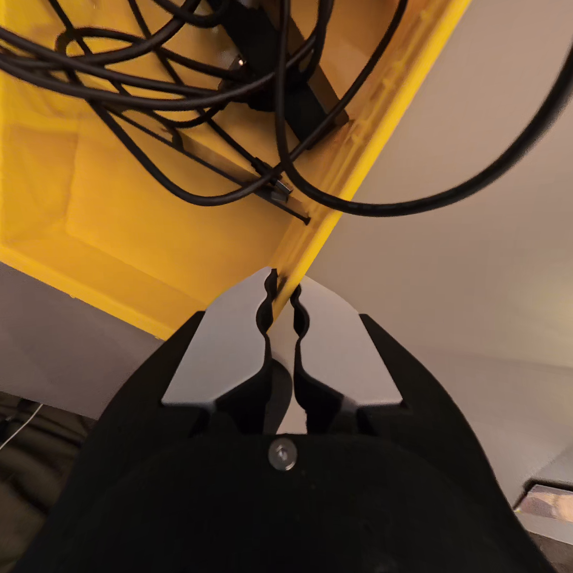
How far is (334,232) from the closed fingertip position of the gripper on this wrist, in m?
0.083

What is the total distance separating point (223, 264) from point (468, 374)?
27.1 centimetres

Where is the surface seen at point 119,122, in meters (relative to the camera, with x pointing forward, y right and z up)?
(0.185, -0.128, 0.126)

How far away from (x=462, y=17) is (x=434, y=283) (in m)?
0.177

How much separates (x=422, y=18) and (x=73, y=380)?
1.499 ft

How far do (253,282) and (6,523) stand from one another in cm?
45.9

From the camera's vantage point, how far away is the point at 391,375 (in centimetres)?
7.1

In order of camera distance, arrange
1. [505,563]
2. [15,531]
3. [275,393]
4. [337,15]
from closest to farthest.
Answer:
[505,563], [337,15], [275,393], [15,531]

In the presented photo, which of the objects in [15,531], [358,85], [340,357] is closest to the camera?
[340,357]

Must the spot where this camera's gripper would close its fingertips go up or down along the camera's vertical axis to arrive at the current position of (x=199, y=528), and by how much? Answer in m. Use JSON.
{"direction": "down", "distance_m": 0.048}

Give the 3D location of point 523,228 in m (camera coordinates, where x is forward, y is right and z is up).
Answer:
(0.190, 0.186, 0.046)

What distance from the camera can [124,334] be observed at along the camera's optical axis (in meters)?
0.271

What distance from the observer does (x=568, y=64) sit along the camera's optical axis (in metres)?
0.060

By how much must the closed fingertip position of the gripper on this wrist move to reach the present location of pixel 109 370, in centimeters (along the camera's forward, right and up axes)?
(14.9, -21.5, -10.9)

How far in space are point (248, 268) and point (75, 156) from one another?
16.7 cm

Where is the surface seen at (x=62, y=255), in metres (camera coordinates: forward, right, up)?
(0.209, -0.195, 0.027)

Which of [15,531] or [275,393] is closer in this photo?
[275,393]

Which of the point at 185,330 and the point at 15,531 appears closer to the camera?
the point at 185,330

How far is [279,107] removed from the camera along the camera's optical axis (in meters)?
0.122

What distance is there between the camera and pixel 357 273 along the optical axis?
217mm

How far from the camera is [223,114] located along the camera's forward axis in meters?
0.176

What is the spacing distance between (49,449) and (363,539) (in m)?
0.511

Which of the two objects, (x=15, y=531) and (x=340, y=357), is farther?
(x=15, y=531)

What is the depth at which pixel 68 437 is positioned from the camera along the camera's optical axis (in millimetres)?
372

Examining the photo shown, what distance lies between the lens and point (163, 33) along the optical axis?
0.121 meters

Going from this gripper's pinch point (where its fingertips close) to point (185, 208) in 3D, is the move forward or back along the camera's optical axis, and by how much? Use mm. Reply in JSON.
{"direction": "forward", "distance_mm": 64}

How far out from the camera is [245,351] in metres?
0.079
